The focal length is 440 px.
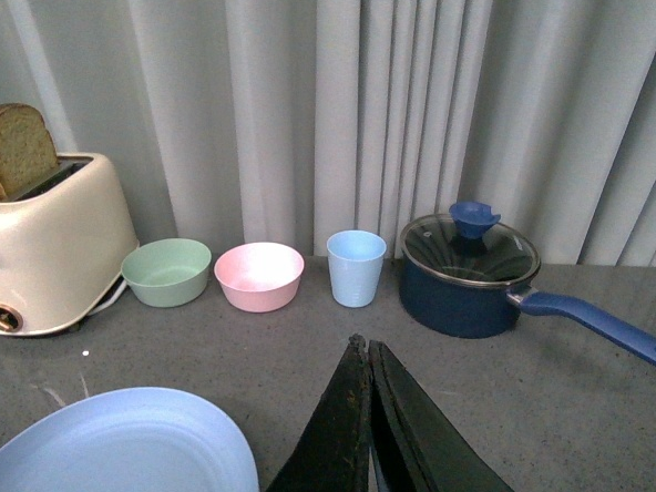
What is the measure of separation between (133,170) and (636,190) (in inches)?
27.71

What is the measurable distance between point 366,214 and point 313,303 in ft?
0.484

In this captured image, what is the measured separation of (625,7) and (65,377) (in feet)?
2.403

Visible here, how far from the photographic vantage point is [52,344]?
50.5 centimetres

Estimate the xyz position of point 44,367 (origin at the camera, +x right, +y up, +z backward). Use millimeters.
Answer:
(-312, -134, -473)

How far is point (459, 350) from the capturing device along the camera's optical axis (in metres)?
0.508

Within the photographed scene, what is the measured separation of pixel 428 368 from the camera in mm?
483

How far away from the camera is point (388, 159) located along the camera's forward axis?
1.902 ft

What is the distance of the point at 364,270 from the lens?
536 millimetres

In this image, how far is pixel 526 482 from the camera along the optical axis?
14.59 inches

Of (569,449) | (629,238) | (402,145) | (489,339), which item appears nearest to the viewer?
(569,449)

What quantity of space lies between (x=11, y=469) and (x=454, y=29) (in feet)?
1.945

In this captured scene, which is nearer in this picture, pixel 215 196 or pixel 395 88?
pixel 395 88

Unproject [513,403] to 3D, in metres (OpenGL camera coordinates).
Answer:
(0.188, -0.160, -0.444)

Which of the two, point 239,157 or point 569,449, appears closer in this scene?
point 569,449

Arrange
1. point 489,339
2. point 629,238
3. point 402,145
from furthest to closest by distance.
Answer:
point 629,238
point 402,145
point 489,339

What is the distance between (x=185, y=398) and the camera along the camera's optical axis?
391mm

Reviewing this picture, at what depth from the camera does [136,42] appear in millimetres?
552

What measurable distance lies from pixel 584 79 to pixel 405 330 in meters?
0.381

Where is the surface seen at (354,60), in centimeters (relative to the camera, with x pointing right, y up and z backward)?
(2.9, 21.0, -50.3)

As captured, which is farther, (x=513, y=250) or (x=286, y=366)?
(x=513, y=250)

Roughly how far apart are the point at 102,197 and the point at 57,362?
0.684ft

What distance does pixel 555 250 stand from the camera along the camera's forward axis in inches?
26.19
